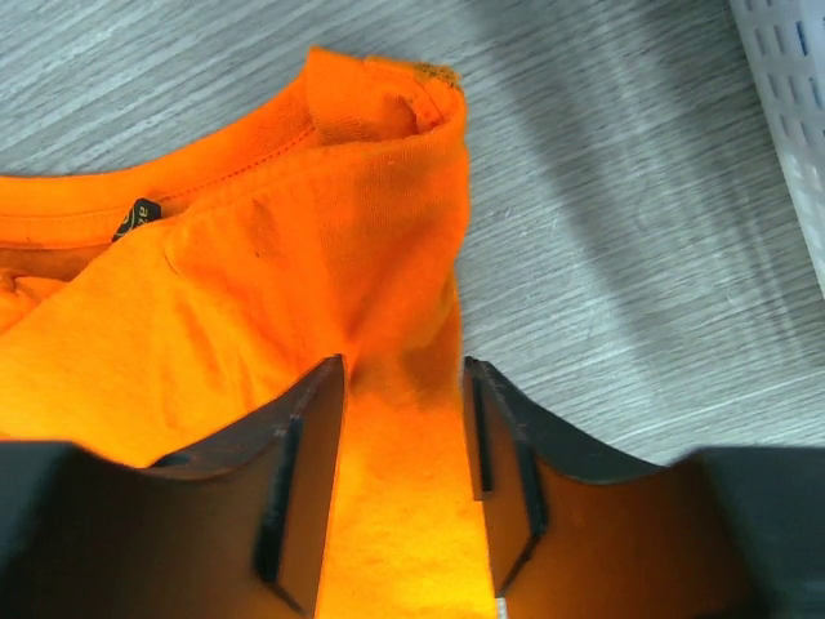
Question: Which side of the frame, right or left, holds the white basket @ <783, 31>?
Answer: Right.

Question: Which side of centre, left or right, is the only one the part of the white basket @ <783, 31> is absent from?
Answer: Left.

